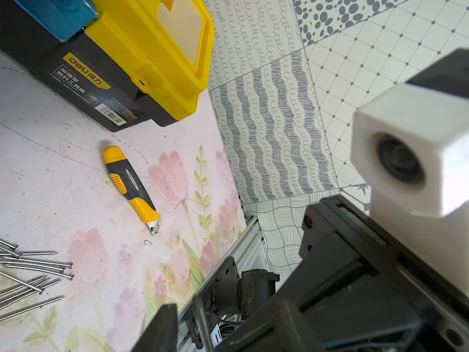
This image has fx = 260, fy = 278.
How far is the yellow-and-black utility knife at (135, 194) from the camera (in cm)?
41.5
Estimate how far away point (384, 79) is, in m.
0.594
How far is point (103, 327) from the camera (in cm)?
33.8
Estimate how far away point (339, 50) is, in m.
0.622
